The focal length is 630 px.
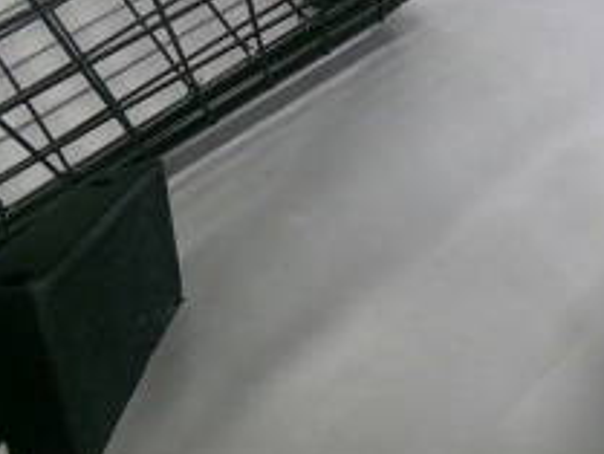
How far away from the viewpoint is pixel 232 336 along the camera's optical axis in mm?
114

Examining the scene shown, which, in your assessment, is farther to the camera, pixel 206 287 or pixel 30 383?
pixel 206 287

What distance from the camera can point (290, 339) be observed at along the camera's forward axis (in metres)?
0.113

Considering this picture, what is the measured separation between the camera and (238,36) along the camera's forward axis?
0.125 m

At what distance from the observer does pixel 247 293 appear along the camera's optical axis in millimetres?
116

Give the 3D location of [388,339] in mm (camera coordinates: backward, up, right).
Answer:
(-112, -20, 16)

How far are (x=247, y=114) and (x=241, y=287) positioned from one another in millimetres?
35

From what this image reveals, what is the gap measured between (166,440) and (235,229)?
3.9cm

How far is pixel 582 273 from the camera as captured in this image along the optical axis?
11.2cm

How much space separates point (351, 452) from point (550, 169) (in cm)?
6.5

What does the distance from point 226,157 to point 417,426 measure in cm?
6.1

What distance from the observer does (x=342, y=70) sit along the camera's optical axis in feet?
0.416

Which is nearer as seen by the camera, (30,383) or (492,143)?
(30,383)

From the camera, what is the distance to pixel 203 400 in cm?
11.1

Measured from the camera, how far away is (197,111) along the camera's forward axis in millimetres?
122

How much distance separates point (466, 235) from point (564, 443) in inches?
1.58

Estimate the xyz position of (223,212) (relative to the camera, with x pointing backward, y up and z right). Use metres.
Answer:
(-0.120, 0.003, -0.014)

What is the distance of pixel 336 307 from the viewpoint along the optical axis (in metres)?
0.114

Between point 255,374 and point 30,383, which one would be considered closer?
point 30,383

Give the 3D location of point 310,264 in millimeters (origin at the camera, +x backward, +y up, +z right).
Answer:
(-116, -7, 2)

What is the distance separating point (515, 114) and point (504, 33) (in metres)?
0.019
